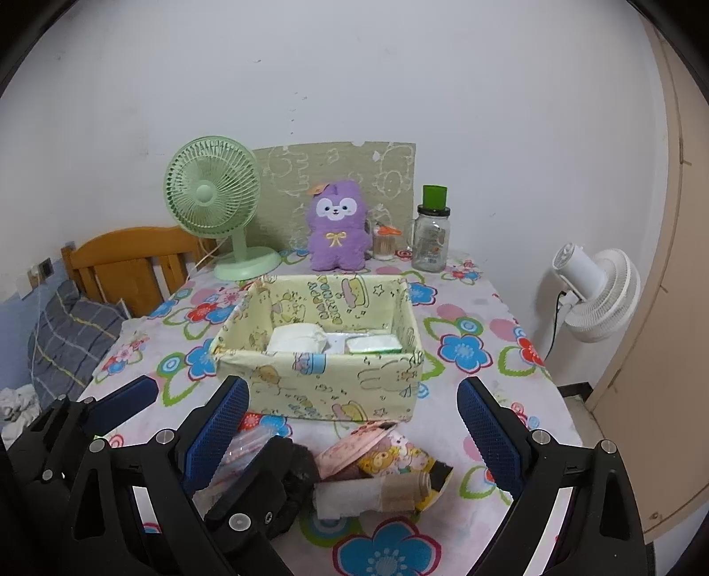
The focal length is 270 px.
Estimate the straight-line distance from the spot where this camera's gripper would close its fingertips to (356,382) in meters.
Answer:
0.109

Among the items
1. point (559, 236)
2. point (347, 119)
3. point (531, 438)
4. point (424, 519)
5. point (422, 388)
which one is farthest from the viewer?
point (559, 236)

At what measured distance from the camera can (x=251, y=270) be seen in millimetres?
585

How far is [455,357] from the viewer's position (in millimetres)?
349

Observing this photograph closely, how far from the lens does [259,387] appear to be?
0.795 feet

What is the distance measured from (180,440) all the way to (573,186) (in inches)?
36.84

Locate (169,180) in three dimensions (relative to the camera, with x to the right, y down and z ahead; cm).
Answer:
(-36.7, -24.6, 41.7)

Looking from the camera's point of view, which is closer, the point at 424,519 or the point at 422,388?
the point at 424,519

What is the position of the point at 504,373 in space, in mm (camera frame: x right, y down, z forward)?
(203, 93, 315)

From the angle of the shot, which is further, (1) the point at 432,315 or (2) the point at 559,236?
(2) the point at 559,236

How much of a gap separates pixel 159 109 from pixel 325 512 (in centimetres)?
97.6

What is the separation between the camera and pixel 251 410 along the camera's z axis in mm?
267

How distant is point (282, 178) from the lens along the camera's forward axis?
629 mm

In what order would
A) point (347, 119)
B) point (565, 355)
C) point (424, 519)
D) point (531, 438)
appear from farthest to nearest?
point (565, 355), point (347, 119), point (424, 519), point (531, 438)

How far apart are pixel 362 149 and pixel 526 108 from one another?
1.535 feet

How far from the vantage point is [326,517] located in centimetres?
16.7

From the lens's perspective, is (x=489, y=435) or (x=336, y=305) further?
(x=336, y=305)

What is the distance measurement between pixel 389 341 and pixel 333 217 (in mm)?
387

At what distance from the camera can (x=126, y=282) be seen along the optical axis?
0.769 metres

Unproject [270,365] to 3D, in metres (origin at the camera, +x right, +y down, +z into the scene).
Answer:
(-0.069, 0.053, 0.222)

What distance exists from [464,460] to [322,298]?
25.9 centimetres

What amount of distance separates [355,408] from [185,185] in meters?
0.495

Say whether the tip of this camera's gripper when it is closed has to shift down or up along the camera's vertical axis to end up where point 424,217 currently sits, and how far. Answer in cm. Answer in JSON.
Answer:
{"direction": "up", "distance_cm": 21.5}

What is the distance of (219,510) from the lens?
0.208 ft

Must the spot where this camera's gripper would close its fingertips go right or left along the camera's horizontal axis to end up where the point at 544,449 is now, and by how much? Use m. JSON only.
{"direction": "right", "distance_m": 0.055}

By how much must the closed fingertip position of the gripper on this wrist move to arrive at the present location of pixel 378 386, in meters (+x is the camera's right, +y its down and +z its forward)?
(0.022, 0.037, 0.106)

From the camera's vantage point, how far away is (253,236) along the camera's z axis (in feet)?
2.334
